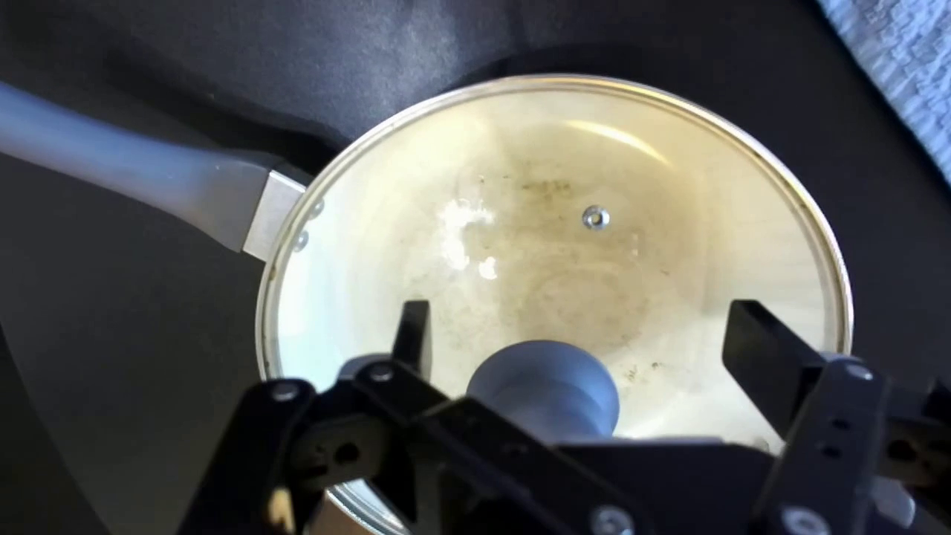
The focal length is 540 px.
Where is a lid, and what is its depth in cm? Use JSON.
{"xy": [556, 203], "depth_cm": 30.2}
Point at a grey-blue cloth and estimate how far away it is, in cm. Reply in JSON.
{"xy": [893, 30], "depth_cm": 25.2}
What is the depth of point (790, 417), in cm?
12.9
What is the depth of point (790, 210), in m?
0.228
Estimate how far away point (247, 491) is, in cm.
8.2
